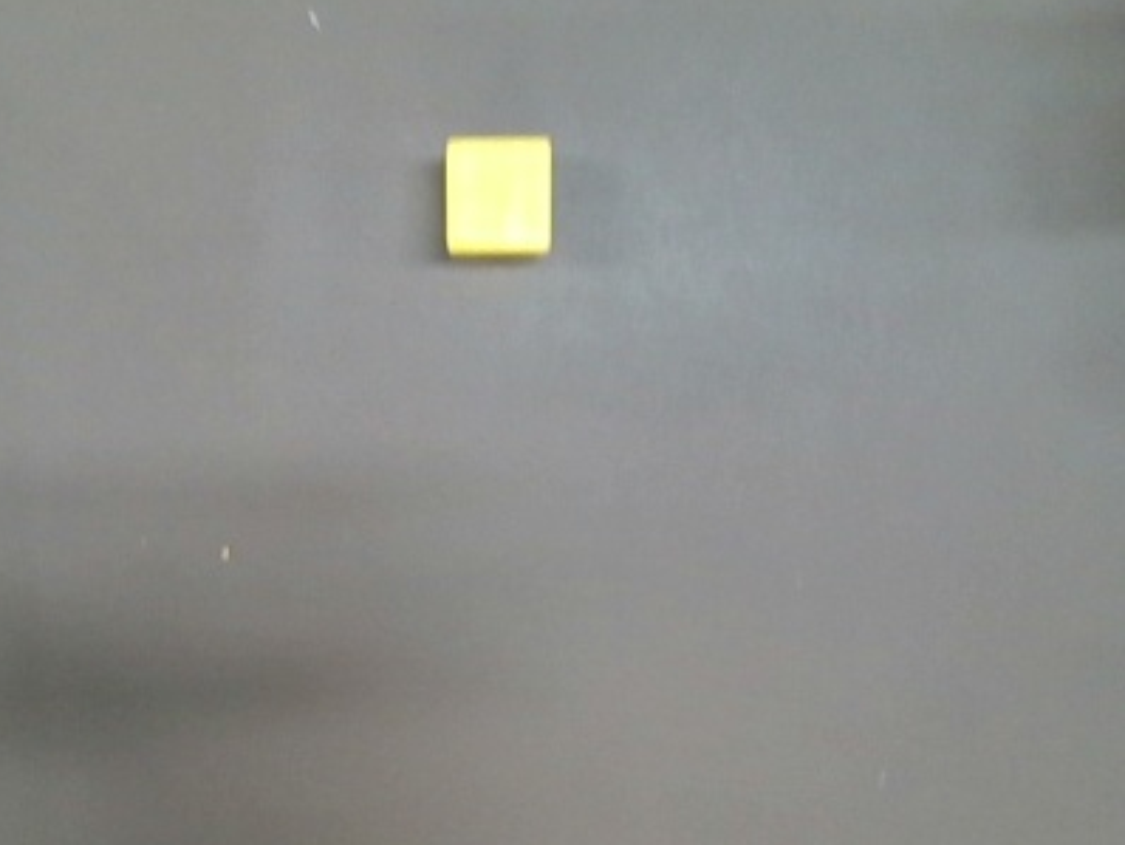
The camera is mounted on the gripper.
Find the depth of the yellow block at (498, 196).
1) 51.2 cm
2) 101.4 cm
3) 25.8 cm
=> 1
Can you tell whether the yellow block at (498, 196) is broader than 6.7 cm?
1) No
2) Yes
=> 1
